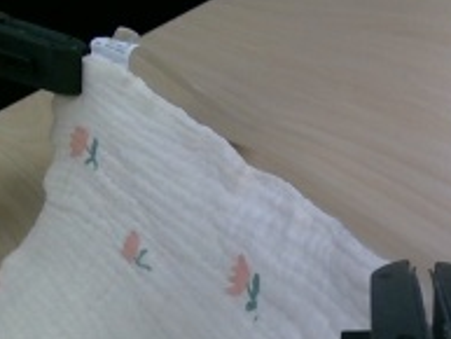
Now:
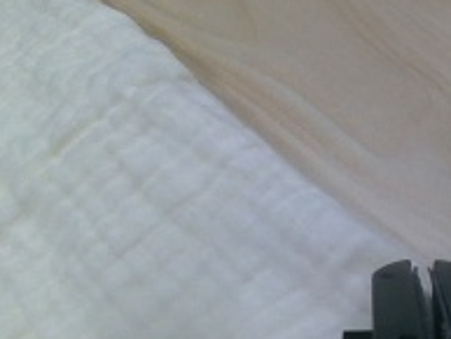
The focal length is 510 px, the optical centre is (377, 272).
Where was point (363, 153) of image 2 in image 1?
out of view
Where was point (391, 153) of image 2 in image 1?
out of view
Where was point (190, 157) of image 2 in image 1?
out of view
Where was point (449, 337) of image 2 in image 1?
on the gripper
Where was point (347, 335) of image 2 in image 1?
on the gripper
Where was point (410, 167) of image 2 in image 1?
out of view
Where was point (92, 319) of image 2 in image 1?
out of view
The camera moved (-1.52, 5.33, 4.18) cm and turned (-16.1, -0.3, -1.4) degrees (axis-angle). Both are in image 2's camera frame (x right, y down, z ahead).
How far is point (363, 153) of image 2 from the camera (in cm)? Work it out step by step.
Same point in image 1: out of view, so can't triangulate
Depth ~ 14.0 cm
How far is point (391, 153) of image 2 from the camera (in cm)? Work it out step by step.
Same point in image 1: out of view, so can't triangulate
Depth ~ 13.8 cm
